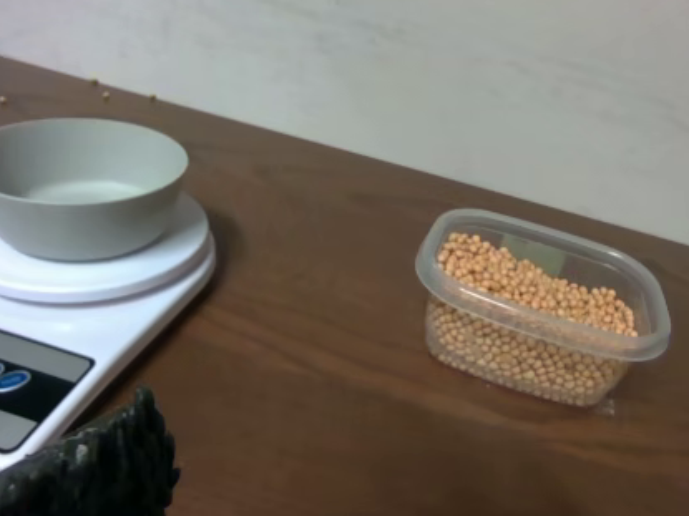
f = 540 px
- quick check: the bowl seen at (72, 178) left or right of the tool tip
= left
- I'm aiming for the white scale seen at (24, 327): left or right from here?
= left
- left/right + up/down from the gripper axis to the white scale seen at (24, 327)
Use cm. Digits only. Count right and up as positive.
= -21.1, -8.4
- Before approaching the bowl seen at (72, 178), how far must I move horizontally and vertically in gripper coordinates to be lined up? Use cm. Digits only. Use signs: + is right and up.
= -24.1, -3.7
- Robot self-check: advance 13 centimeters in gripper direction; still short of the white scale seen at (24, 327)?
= Yep.
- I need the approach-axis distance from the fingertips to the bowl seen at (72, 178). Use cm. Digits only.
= 27.7
